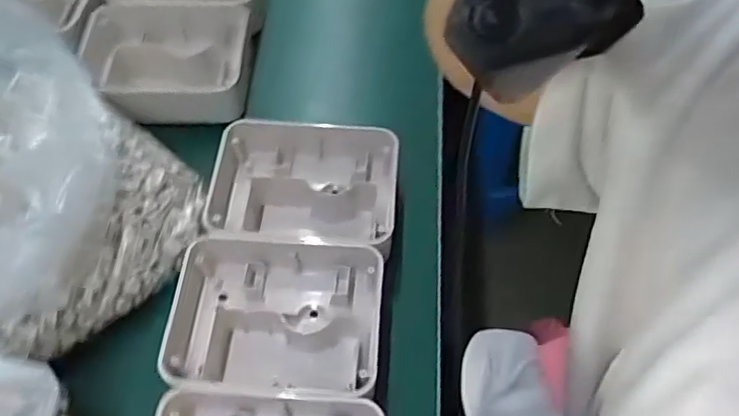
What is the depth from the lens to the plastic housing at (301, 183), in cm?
44.4
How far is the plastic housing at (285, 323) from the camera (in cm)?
38.3
